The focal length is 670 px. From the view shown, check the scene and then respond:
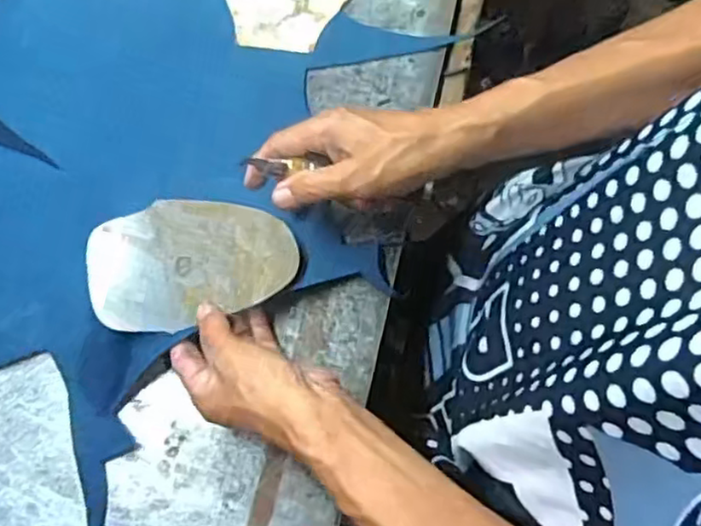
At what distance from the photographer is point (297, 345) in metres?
0.51

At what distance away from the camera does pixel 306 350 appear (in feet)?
1.68

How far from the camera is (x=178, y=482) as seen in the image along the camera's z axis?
0.48 metres

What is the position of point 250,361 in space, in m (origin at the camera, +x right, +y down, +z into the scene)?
(-0.065, 0.062, 0.428)

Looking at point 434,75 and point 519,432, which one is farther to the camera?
point 434,75

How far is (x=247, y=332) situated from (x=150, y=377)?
85mm

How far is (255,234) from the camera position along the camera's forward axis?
1.626ft

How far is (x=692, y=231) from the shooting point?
11.82 inches

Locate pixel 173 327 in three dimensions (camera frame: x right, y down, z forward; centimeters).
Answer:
(-12.8, 4.6, 48.0)

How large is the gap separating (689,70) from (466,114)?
125 mm

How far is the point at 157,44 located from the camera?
22.34 inches

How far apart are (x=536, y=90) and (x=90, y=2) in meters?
0.40

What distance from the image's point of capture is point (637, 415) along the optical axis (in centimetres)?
29.0

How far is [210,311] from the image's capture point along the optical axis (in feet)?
1.55

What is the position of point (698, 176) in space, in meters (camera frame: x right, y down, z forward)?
(0.147, -0.038, 0.300)

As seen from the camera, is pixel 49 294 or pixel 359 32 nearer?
pixel 49 294

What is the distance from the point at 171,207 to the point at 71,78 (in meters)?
0.18

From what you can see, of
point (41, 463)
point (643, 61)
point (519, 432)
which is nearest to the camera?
point (519, 432)

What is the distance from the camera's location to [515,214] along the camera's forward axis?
577 mm

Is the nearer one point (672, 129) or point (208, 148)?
point (672, 129)

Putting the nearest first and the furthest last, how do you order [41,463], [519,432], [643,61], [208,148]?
[519,432] → [643,61] → [41,463] → [208,148]

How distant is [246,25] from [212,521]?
40.4 cm

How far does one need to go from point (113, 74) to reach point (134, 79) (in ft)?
0.06
